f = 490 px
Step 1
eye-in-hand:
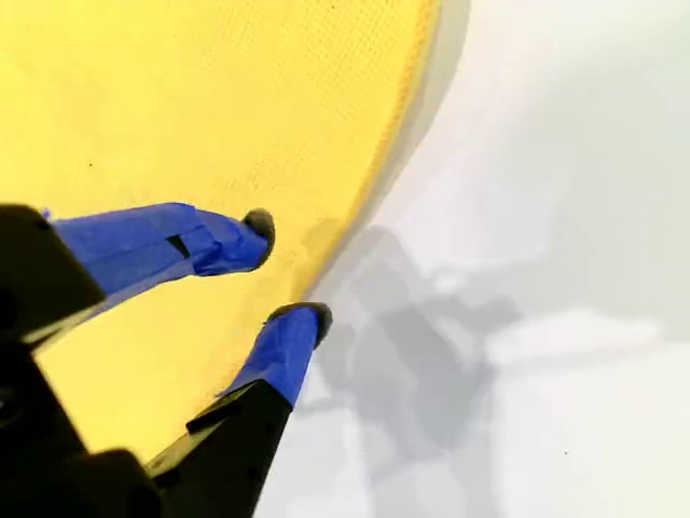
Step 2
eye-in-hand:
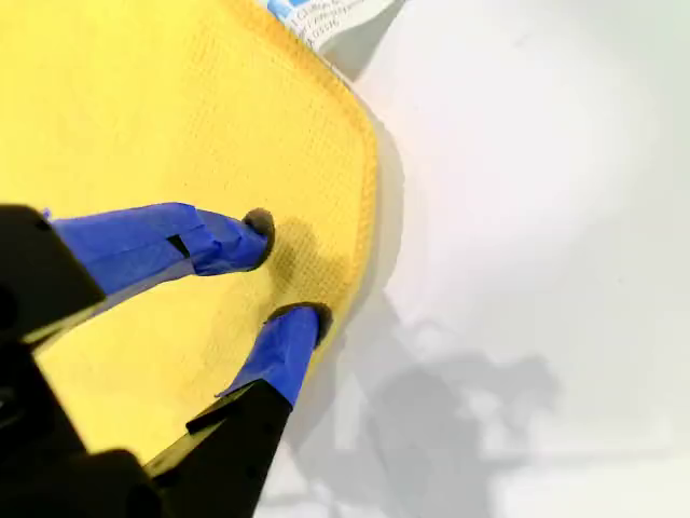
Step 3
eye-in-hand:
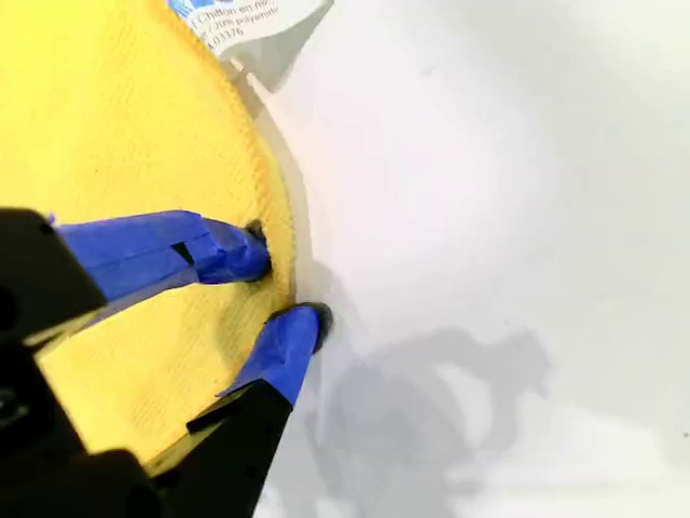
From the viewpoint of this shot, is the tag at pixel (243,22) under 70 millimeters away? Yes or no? No.
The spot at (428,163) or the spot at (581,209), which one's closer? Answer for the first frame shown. The spot at (581,209).
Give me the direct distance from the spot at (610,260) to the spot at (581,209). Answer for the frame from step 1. 17 millimeters.
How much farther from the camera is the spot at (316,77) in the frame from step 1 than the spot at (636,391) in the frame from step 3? 31 millimeters.
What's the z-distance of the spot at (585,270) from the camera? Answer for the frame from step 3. 130 millimeters.
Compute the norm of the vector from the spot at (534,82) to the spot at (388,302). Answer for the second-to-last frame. 81 millimeters.
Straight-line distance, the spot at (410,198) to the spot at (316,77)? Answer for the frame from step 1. 52 millimeters.
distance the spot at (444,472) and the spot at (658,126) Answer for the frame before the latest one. 122 millimeters.
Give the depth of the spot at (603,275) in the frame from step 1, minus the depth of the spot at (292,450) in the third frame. -26 millimeters.
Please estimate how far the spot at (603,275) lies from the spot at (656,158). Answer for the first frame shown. 35 millimeters.
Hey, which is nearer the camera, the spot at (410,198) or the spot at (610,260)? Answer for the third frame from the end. The spot at (610,260).
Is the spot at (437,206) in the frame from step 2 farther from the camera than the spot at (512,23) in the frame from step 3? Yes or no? Yes.
